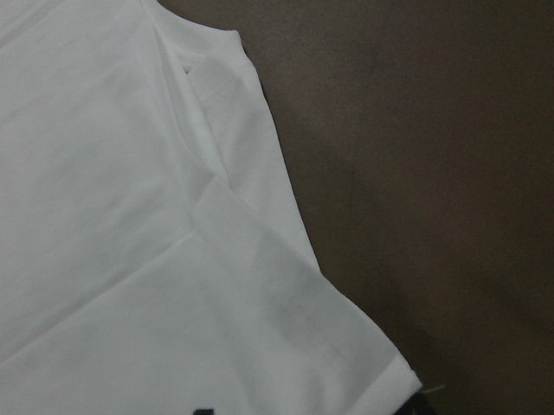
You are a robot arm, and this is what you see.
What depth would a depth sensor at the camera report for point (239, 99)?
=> 23.1 cm
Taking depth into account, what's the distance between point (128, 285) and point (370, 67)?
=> 17.8 cm
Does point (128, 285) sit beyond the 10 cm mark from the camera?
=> yes
